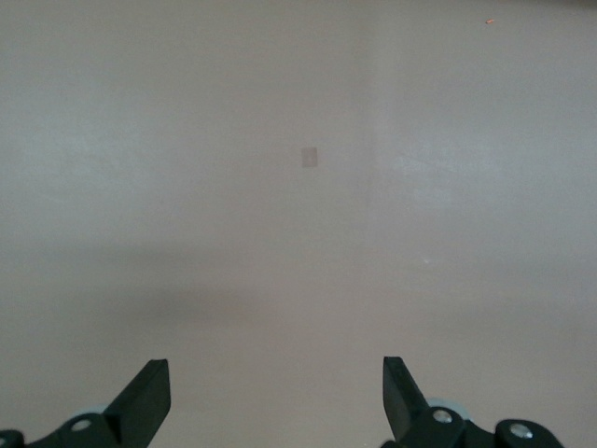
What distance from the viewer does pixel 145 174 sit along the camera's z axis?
1.804ft

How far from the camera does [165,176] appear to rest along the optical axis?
0.551 meters

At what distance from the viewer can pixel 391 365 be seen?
144 millimetres

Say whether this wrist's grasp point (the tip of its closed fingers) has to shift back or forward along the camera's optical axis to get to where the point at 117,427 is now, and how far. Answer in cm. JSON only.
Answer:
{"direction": "back", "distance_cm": 5.2}

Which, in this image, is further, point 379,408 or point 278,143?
point 379,408

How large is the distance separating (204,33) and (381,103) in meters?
0.283

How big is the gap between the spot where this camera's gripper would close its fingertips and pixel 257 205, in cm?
40.8

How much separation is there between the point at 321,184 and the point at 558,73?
39.8 centimetres

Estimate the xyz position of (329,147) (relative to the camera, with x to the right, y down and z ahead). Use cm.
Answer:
(4.3, -12.3, 55.1)

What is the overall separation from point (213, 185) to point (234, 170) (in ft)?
0.132

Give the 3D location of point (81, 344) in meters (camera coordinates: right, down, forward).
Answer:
(-0.349, 0.185, 0.569)

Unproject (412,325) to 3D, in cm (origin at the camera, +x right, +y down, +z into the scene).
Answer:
(17.7, 15.5, 57.4)

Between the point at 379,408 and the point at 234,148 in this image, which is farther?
the point at 379,408

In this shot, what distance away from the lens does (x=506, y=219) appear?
0.563 m

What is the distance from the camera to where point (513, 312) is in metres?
0.574

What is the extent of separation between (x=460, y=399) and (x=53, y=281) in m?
0.676

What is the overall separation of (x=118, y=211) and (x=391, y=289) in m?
0.442

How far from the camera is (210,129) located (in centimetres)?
54.6

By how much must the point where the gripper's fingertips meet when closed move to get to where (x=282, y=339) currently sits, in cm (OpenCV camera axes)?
(-2.0, 11.4, 41.0)

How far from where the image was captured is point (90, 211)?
1.814ft

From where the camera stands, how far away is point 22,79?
0.535 metres

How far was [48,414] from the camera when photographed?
0.576 meters

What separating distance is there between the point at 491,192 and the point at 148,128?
0.535 meters

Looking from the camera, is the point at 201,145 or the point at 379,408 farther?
the point at 379,408

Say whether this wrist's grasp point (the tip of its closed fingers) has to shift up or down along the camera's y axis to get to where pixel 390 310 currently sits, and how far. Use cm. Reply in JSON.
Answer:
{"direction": "down", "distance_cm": 6.8}
